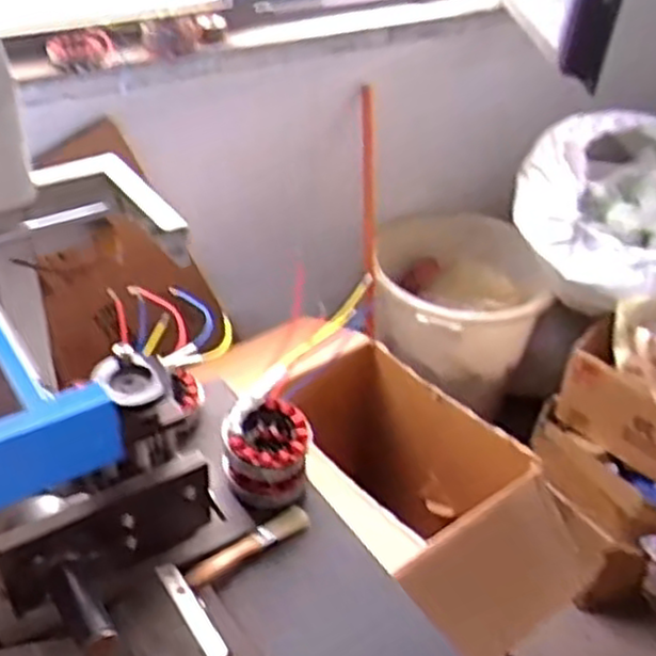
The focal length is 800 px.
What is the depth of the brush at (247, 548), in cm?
79.7
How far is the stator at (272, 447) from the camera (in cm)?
84.1
